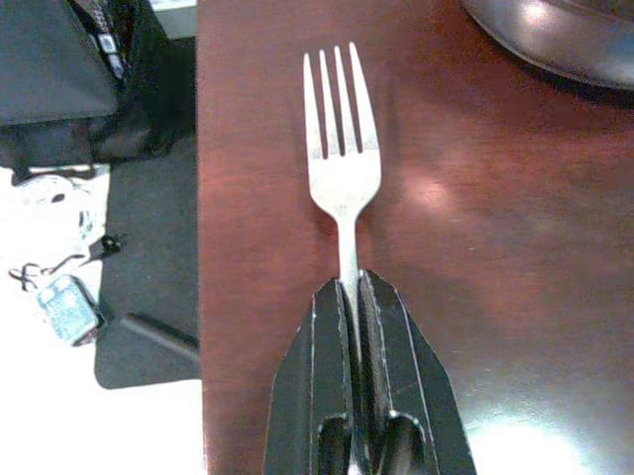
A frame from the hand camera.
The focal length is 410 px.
Operator: Let me know the depth of the surface at (604, 301). (in centimetres)
Robot: About 11.2 cm
Operator: How far from the surface at (548, 299) is the surface at (126, 293)? (in centimetres)
Robot: About 75.7 cm
Operator: please estimate depth for the surface at (404, 237)
(in centimetres)
Robot: About 12.3 cm
Operator: Figure out the depth difference between the surface at (178, 141) and the closer surface at (548, 299)
(in centimetres)
Robot: About 70.4 cm
Operator: camera to the surface at (126, 293) distance pls
(in centimetres)
Robot: About 73.5 cm
Operator: I'd like the distance from the camera to the surface at (438, 30). (in centimetres)
Robot: About 14.9 cm
Operator: Report the depth value at the surface at (407, 316). (in centimetres)
Robot: About 8.7 cm
